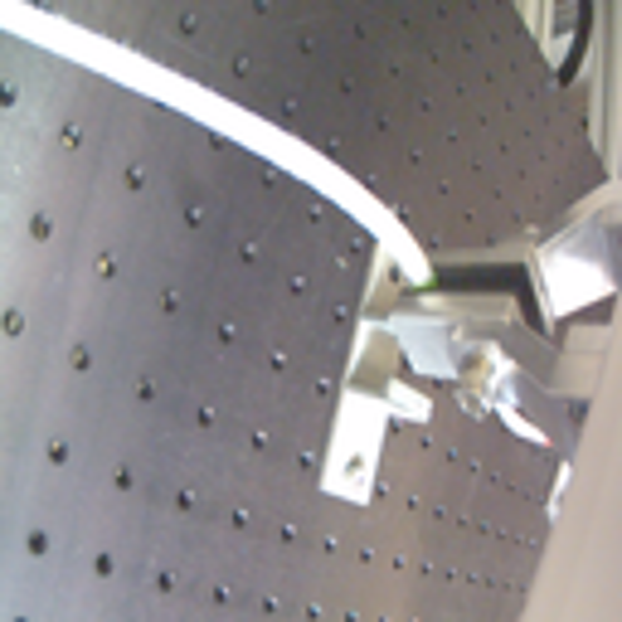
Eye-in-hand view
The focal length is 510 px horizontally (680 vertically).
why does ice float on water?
Ice is less dense than liquid water because water expands as it freezes.
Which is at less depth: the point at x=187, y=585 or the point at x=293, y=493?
point at x=187, y=585
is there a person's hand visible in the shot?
No, no hand visible.
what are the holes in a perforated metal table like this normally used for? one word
Mounting
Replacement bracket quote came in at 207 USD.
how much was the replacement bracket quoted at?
207 USD
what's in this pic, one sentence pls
A tilted, blurry view of a grey metal surface covered in a grid of holes, with a white tube or cable running to a metal bracket assembly.
